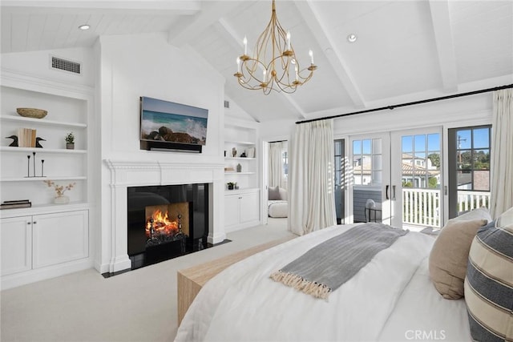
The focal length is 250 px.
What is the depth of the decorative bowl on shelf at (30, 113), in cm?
304.1
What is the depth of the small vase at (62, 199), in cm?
330.8
